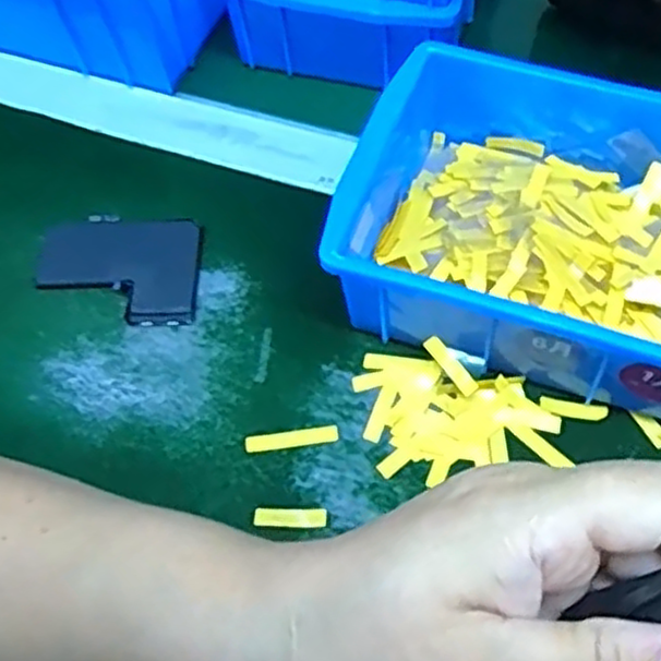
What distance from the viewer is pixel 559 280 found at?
0.34 meters

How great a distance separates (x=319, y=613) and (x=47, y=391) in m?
0.23

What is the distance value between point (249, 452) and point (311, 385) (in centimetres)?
4.1

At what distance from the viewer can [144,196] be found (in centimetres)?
41.1

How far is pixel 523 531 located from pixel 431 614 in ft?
0.09

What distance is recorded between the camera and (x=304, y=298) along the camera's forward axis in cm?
37.7

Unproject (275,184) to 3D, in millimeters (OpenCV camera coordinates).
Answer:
(-29, -77, 417)

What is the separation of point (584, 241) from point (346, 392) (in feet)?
0.42

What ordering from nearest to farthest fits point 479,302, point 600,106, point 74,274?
point 479,302
point 600,106
point 74,274

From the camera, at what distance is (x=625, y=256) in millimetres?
341

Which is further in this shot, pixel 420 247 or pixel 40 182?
pixel 40 182

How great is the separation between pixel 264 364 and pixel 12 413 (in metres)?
0.11

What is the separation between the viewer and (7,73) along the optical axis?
47.1cm

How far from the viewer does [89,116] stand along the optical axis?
1.460ft

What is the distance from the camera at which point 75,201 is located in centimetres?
41.5

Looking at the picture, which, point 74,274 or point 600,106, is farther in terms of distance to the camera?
point 74,274

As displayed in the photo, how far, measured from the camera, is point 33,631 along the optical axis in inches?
8.43

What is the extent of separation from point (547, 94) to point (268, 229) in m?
0.15

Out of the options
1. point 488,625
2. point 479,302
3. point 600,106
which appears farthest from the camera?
point 600,106

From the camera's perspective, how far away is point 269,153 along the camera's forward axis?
0.43 metres

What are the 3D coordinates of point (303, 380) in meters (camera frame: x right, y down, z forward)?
(-0.012, 0.023, 0.355)

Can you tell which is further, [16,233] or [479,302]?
[16,233]

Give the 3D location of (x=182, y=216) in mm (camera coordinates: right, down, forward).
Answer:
(-75, -58, 405)
